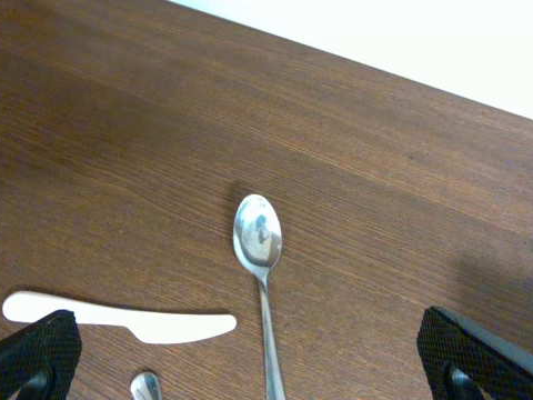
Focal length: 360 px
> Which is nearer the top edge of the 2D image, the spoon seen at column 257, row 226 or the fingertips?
the spoon seen at column 257, row 226
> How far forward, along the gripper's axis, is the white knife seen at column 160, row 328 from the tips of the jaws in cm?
13.4 centimetres
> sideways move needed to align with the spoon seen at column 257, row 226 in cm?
0.4 centimetres to the right
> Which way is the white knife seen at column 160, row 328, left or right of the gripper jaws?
left
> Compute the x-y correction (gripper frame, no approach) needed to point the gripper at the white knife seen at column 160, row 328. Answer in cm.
7.0 centimetres to the left / 13.7 centimetres down
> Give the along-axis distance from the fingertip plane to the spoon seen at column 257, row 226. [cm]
18.6 centimetres
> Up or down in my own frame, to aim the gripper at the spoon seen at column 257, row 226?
down
